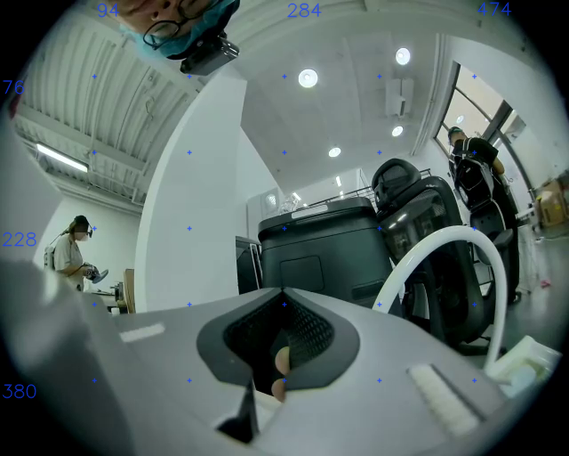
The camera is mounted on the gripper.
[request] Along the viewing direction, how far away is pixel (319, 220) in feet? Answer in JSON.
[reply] {"answer_ft": 1.7}
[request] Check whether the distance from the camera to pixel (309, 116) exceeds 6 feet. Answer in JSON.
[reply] {"answer": true}
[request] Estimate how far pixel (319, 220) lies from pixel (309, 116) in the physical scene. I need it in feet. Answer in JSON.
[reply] {"answer_ft": 17.3}
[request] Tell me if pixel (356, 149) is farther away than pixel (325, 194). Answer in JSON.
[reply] {"answer": false}
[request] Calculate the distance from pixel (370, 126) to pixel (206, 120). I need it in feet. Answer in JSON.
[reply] {"answer_ft": 21.1}
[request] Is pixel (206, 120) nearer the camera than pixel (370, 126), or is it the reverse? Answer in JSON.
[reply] {"answer": "pixel (206, 120)"}
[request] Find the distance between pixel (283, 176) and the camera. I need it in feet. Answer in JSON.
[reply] {"answer_ft": 21.5}
